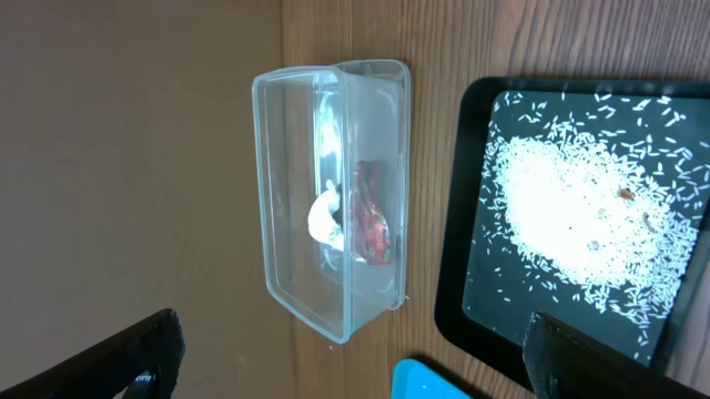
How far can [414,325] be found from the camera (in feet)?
1.57

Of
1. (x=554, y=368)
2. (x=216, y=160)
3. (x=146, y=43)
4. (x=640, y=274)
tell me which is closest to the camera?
(x=554, y=368)

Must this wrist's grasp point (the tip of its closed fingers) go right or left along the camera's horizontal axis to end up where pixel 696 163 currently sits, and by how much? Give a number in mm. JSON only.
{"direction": "right", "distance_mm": 236}

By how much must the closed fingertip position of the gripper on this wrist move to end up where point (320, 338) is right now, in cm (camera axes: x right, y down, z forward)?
(-5.9, 22.5, 56.9)

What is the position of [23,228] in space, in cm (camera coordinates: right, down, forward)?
(-38.8, 3.7, 42.2)

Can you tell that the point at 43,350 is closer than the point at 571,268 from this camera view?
No

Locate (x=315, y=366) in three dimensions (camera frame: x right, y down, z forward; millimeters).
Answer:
(-70, 327, 696)

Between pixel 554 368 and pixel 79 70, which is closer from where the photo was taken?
pixel 554 368

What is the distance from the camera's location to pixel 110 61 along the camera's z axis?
448mm

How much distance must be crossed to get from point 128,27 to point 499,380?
61.7cm

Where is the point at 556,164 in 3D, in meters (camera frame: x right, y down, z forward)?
(0.178, -0.029, 0.311)

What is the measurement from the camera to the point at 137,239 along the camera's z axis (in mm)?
506

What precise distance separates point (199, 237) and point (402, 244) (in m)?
0.32

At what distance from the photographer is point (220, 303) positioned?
2.014ft

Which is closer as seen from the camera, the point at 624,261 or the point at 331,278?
the point at 624,261

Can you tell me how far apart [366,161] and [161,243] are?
34.0 centimetres

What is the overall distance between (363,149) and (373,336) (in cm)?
30.6

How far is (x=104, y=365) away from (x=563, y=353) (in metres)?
0.09

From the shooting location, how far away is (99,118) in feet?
1.48

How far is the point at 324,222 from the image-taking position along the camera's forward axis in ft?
1.73

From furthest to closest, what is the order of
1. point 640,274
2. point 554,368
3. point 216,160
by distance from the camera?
point 216,160 → point 640,274 → point 554,368

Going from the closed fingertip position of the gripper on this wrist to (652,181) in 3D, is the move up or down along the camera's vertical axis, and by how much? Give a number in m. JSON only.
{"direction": "up", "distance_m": 0.047}

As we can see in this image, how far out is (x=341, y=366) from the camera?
0.63 meters

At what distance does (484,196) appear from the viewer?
370mm

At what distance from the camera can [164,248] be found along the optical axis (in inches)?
21.00

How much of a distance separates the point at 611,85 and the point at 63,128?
56.6 centimetres

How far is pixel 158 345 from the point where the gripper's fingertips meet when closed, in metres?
0.05
